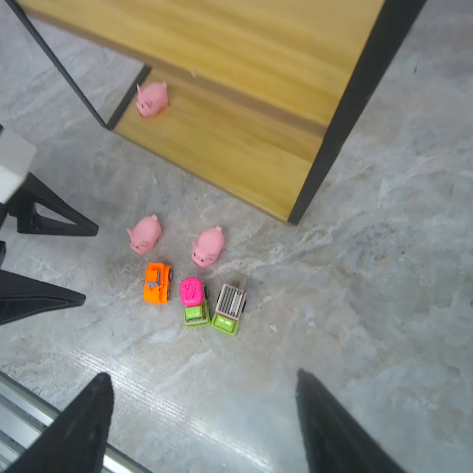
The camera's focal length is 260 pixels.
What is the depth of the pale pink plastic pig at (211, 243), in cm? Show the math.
Actual size: about 4.6 cm
Edge pixels: (194, 261), (222, 233)
Size in the image = sqrt((222 - 194)^2 + (261 - 233)^2) = 40 px
Depth = focal length * actual size / size in the image = 260 * 4.6 / 40 = 29.9 cm
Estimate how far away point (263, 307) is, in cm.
30.7
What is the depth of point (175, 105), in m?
0.378
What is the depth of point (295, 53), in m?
0.172
